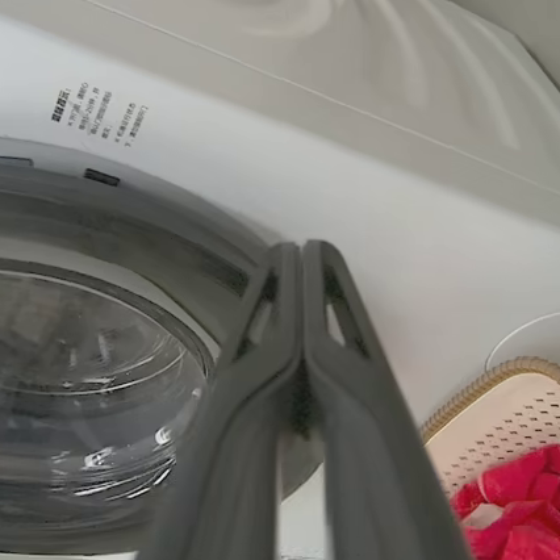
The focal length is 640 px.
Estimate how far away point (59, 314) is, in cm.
49.9
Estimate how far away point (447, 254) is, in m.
0.46
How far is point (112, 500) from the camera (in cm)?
62.1
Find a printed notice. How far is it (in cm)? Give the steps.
Position in the image: (97, 113)
Opposite edges: (56, 98), (140, 127)
Apparent span = sqrt((140 - 56)^2 + (127 - 98)^2) = 89 px
Actual span ≈ 4.9 cm
Distance = focal length * actual span / apparent span = 640 * 4.9 / 89 = 35.2 cm
